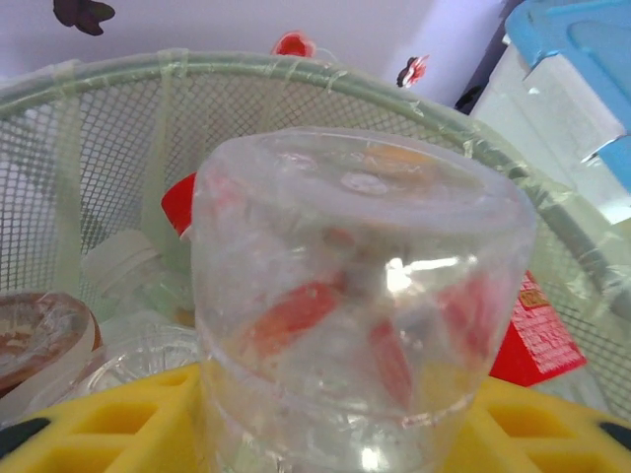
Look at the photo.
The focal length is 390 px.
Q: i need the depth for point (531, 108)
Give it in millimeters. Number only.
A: 378
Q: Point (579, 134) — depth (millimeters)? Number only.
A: 332
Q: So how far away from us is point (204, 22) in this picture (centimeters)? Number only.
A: 27.2
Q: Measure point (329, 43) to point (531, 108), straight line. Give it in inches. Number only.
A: 8.2
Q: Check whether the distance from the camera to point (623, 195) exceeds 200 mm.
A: Yes
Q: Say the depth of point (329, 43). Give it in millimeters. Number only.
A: 340
